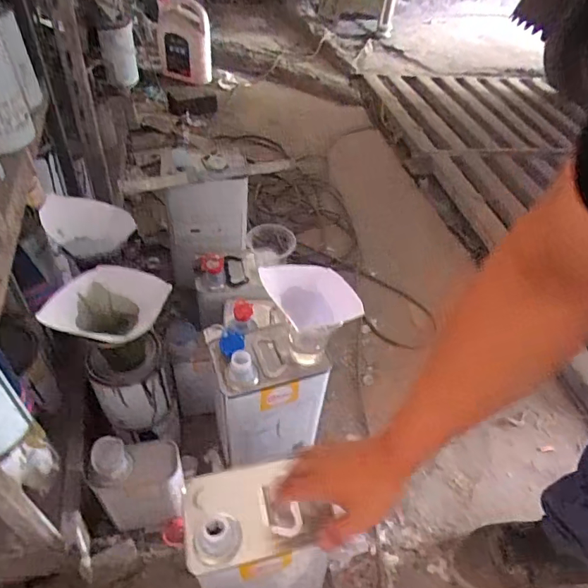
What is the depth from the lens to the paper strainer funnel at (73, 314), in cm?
57.2
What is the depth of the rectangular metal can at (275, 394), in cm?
75.0
